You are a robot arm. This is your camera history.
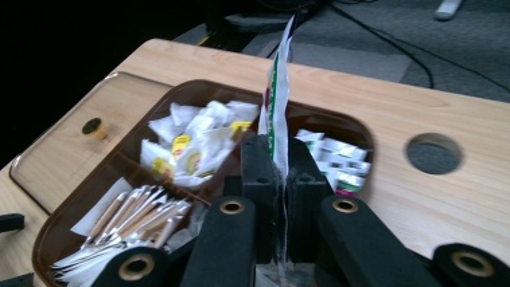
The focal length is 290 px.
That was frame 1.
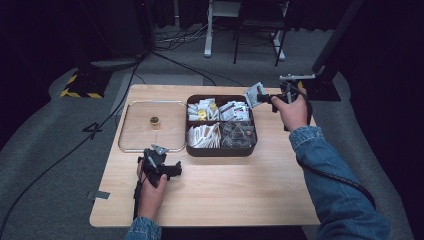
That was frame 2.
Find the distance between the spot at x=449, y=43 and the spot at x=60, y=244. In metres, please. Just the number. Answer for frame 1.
1.509
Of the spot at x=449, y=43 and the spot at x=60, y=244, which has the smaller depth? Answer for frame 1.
spot at x=60, y=244
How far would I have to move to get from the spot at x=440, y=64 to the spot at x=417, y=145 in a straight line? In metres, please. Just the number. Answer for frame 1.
1.117
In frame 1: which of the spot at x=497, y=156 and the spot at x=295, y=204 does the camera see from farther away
spot at x=497, y=156
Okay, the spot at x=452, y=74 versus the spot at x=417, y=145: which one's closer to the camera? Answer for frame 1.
spot at x=417, y=145
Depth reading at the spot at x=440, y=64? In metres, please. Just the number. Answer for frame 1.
1.197
